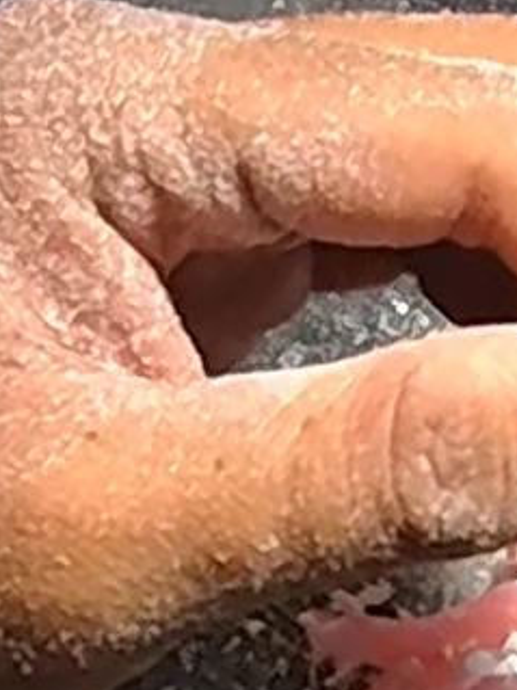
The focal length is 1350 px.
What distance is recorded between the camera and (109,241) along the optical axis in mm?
133

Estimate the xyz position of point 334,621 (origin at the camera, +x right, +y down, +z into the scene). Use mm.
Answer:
(12, 44, 217)

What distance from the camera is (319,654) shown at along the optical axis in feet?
0.727

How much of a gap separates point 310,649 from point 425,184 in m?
0.116

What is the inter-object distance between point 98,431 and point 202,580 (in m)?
0.017

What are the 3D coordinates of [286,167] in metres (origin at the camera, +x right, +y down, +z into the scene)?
(0.003, -0.017, 0.127)

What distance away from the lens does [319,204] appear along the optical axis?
5.09 inches

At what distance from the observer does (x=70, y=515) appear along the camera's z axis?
125 millimetres

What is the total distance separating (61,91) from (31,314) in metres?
0.022

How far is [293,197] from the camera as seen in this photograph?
0.129m

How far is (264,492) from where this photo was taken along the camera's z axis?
0.122 meters

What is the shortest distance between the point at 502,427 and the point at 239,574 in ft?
0.090

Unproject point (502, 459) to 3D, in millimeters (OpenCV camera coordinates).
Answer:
(21, 10, 118)

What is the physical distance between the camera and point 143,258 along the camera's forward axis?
0.138m

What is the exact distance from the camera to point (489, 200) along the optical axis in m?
0.125

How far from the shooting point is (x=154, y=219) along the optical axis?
5.28 inches

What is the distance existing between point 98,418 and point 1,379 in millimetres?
10
